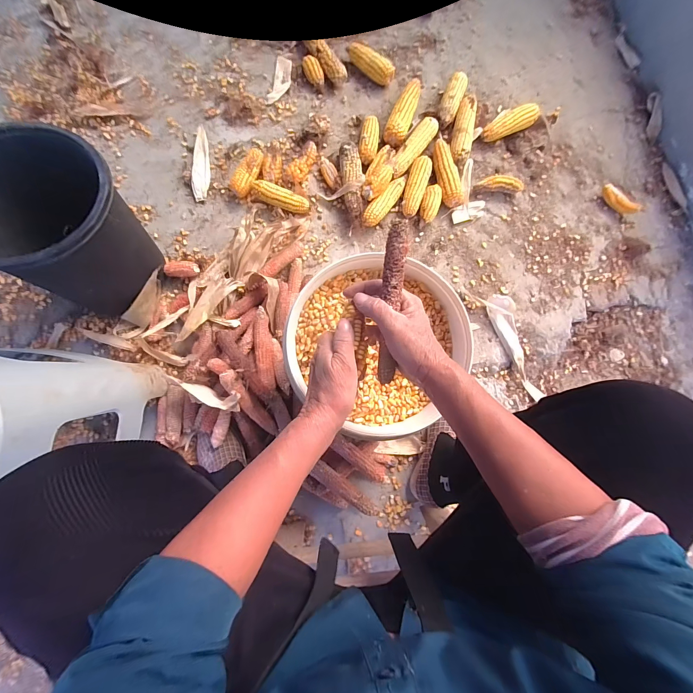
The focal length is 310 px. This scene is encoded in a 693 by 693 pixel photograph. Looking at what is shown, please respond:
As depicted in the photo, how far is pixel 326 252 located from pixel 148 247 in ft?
1.16

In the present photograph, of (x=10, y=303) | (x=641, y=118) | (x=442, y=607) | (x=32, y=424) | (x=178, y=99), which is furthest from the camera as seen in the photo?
(x=641, y=118)

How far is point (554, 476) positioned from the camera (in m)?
0.25

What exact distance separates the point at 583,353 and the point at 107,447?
0.91m

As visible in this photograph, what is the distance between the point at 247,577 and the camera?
0.778ft

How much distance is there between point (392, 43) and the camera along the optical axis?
2.666 ft

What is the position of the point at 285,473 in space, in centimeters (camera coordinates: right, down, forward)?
(-5.4, 11.0, 26.7)

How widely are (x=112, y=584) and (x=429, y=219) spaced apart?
766mm

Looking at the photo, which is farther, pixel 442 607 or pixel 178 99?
pixel 178 99

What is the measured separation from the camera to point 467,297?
2.308 feet

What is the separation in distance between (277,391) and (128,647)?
0.43m

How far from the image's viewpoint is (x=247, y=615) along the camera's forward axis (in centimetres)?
29.1

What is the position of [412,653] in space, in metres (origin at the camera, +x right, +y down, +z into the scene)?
(0.049, 0.229, 0.228)

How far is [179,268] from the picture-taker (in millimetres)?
641

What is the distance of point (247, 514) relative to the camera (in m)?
0.24

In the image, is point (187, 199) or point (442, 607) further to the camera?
point (187, 199)

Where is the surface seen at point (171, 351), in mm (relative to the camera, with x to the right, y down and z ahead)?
(-374, 9, 654)

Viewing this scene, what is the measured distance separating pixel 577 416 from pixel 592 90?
1019 millimetres

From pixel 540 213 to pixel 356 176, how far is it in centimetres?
46.3

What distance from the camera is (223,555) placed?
223mm

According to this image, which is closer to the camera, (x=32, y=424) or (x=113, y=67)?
(x=32, y=424)

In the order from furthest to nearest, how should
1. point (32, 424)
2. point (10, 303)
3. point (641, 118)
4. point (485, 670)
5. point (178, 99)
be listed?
point (641, 118)
point (178, 99)
point (10, 303)
point (32, 424)
point (485, 670)

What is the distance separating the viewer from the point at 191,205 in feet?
2.31
